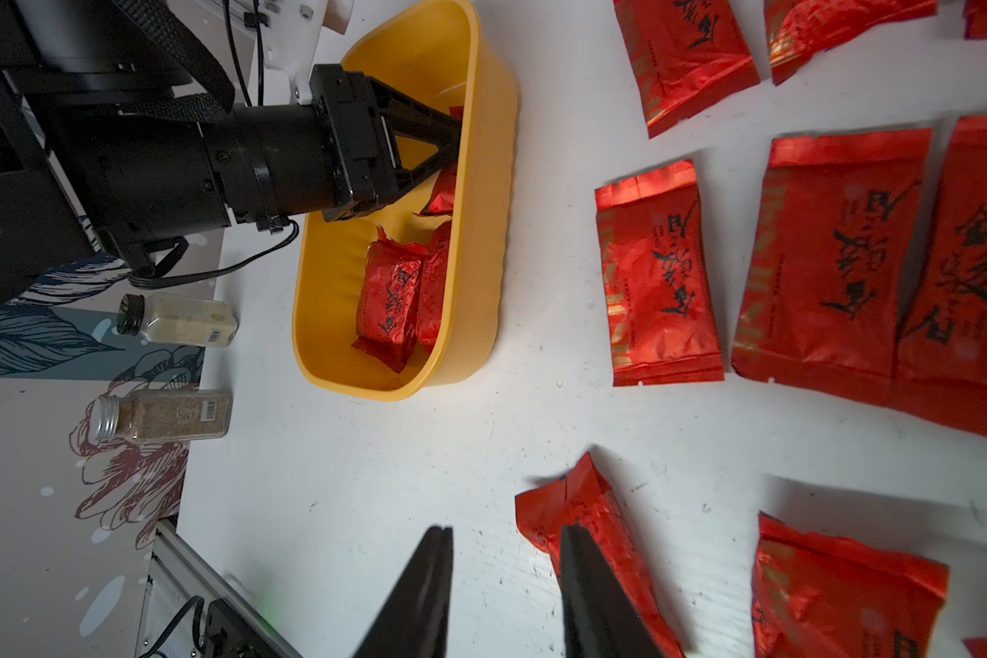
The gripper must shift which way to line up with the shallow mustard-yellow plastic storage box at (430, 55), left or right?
left
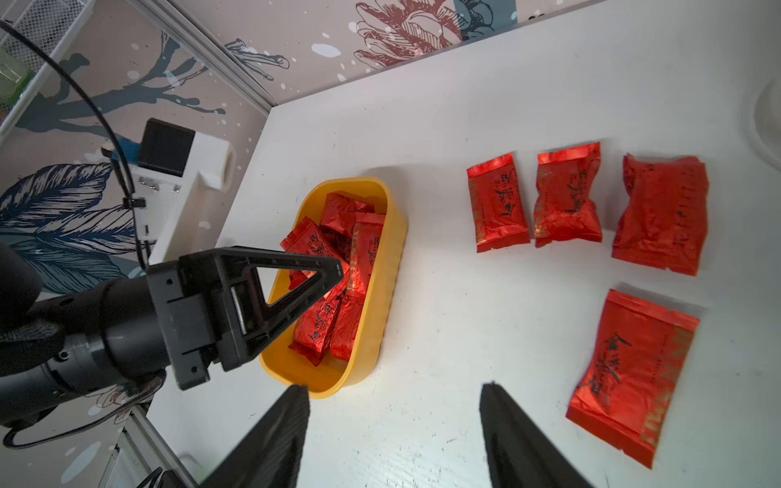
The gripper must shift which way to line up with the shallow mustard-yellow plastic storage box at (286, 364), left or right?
left
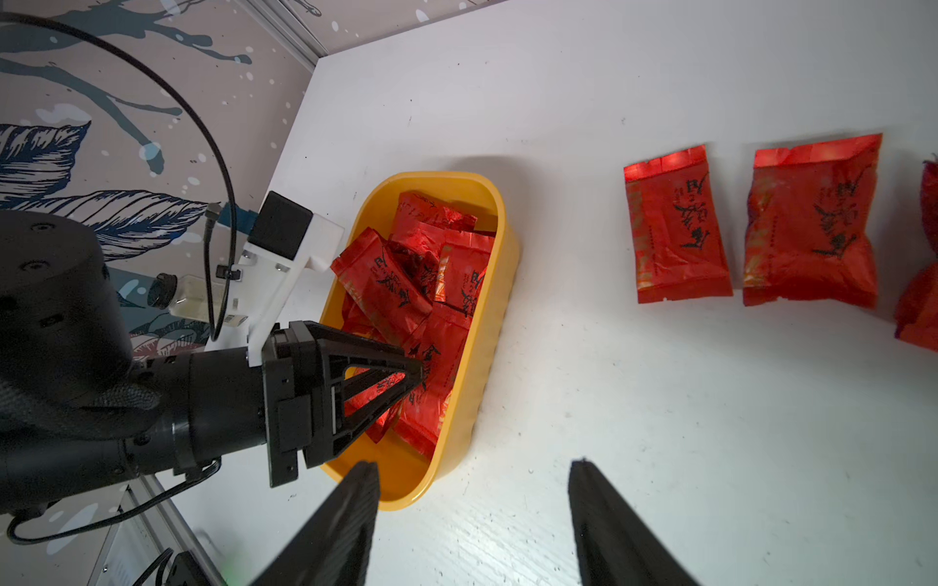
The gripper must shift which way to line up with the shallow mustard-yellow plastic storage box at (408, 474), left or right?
left
